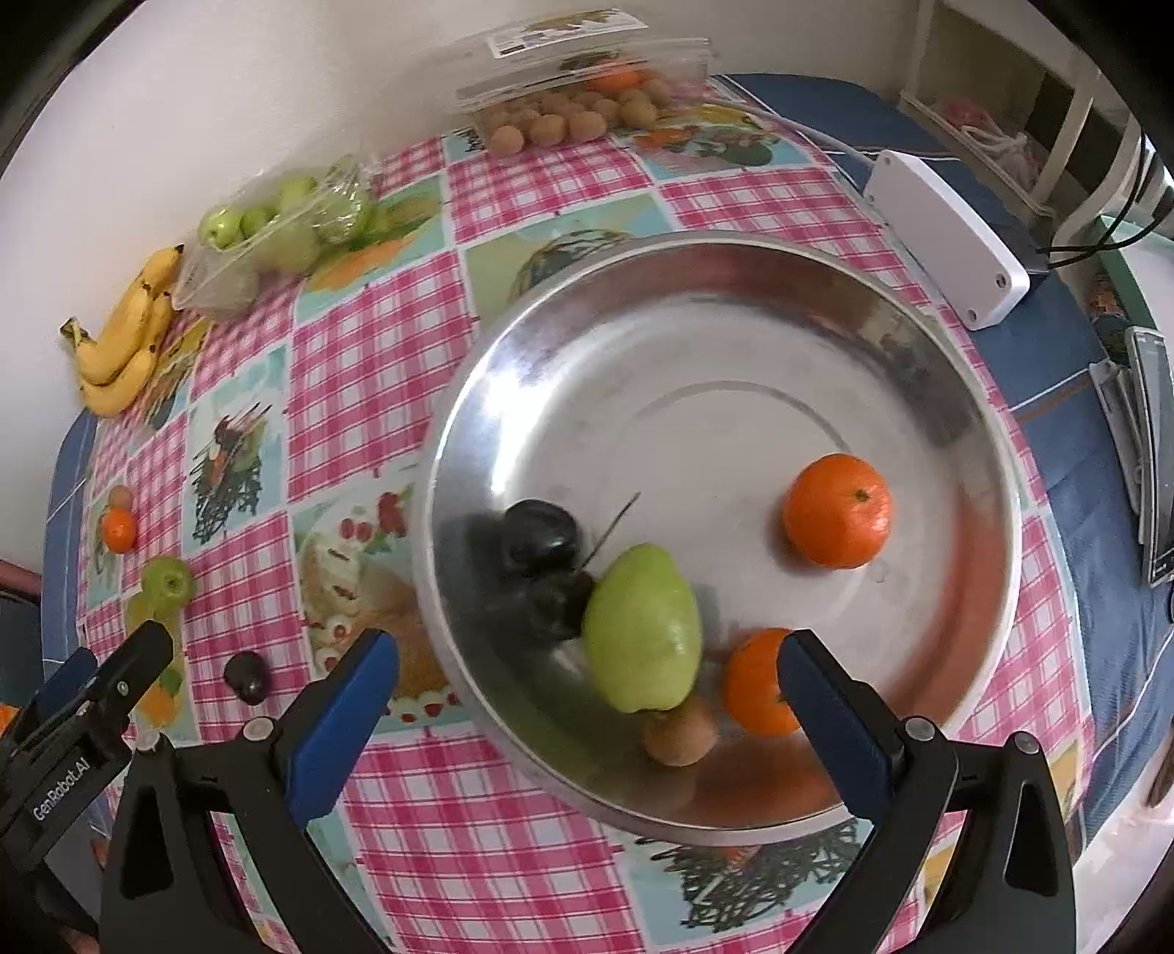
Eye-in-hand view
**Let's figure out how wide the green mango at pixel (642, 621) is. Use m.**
That'd be about 0.036 m.

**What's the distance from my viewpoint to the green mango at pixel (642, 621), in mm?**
Somewhere near 129 mm.

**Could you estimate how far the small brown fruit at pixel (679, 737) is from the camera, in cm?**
The camera is 12.8 cm from the small brown fruit at pixel (679, 737).

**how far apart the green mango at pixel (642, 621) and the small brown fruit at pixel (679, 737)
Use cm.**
They're about 4.2 cm apart.

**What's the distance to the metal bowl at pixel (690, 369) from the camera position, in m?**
That's 0.182 m.

